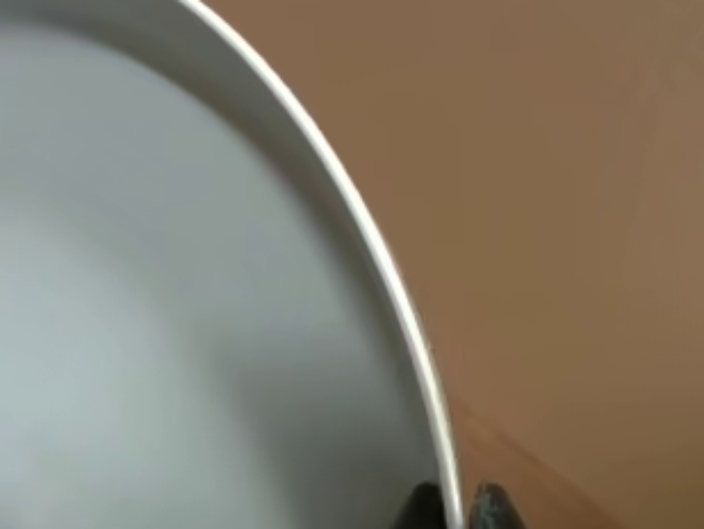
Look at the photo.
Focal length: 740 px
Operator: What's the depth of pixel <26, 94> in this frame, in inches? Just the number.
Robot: 5.2
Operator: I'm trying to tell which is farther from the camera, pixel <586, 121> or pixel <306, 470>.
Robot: pixel <586, 121>
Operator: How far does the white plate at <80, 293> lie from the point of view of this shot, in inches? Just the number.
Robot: 5.4
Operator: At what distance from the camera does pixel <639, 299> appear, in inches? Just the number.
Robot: 23.0
